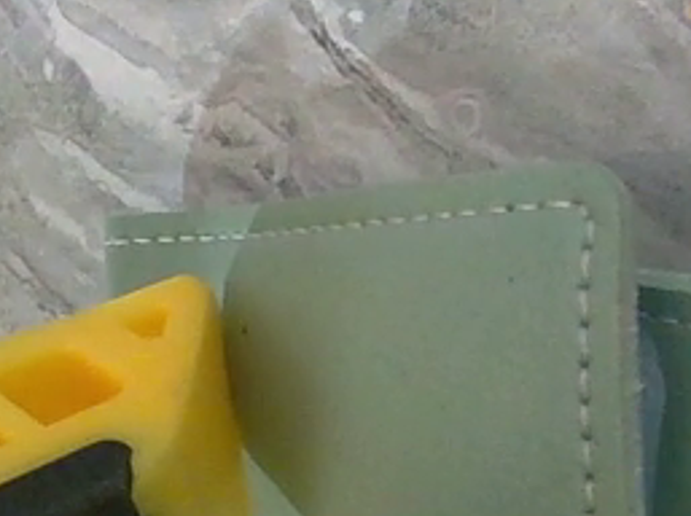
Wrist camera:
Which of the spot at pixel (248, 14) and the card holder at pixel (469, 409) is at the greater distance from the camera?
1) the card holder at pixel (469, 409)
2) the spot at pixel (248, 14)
2
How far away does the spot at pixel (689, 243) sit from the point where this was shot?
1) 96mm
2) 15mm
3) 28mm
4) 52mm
1
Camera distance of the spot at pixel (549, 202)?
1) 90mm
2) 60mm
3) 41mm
1
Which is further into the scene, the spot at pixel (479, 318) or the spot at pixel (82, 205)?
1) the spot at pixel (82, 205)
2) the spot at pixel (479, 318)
1
